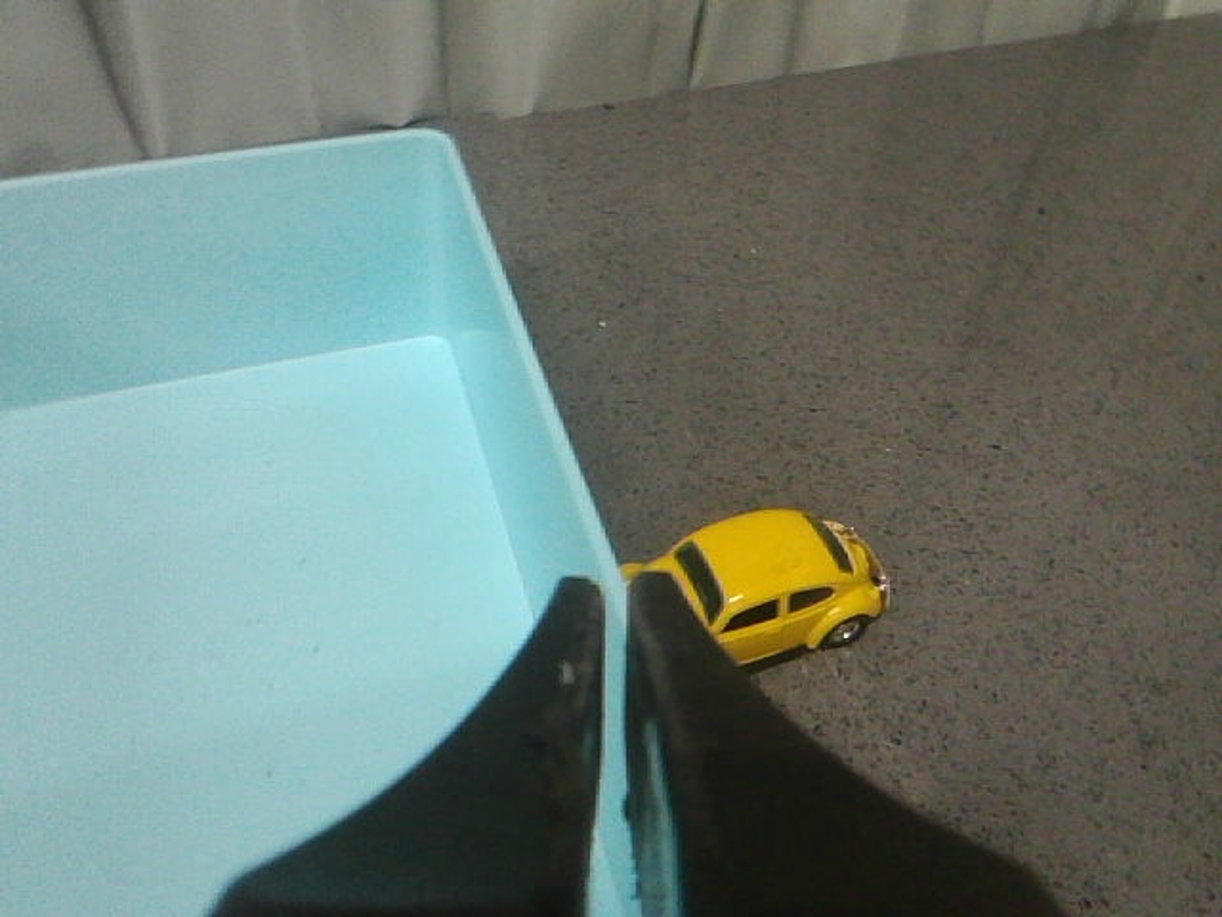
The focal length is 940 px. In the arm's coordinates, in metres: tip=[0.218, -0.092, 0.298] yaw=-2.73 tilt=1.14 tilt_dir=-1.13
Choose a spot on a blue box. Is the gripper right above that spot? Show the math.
Blue box: at (294, 497)
Spot straight below the gripper: below the picture
Offset right in the picture ~ -0.127 m
Offset up in the picture ~ 0.182 m
Picture right, in the arm's axes = (cos(yaw), sin(yaw)) = (cos(-2.73), sin(-2.73)) = (-0.916, -0.400)
Picture up, in the arm's axes = (-sin(yaw), cos(yaw)) = (0.400, -0.916)
Move = offset right * picture right + offset up * picture up = -0.127 * (-0.916, -0.400) + 0.182 * (0.400, -0.916) = (0.189, -0.116) m
New position = tip + move = (0.218, -0.092) + (0.189, -0.116) = (0.407, -0.208) m
Distance to move = sqrt(0.189**2 + (-0.116)**2) = 0.222 m
Lined up (within 0.02 m)? 0.222 >= 0.02, so no
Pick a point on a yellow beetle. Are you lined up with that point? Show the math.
Yellow beetle: at (778, 581)
Spot straight below the gripper: below the picture
Offset right in the picture ~ 0.054 m
Offset up in the picture ~ 0.124 m
Picture right, in the arm's axes = (cos(yaw), sin(yaw)) = (cos(-2.73), sin(-2.73)) = (-0.916, -0.400)
Picture up, in the arm's axes = (-sin(yaw), cos(yaw)) = (0.400, -0.916)
Move = offset right * picture right + offset up * picture up = 0.054 * (-0.916, -0.400) + 0.124 * (0.400, -0.916) = (0.000, -0.135) m
New position = tip + move = (0.218, -0.092) + (0.000, -0.135) = (0.218, -0.227) m
Distance to move = sqrt(0.000**2 + (-0.135)**2) = 0.135 m
Lined up (within 0.02 m)? 0.135 >= 0.02, so no
